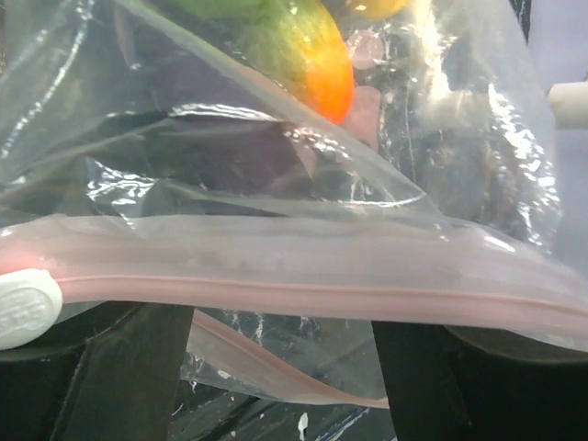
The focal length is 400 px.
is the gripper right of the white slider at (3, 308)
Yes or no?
yes
